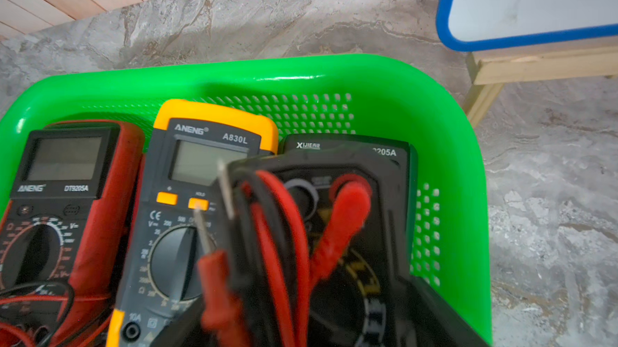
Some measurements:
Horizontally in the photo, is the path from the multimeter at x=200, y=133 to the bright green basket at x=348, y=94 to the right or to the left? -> right
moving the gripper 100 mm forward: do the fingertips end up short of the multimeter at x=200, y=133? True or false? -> false
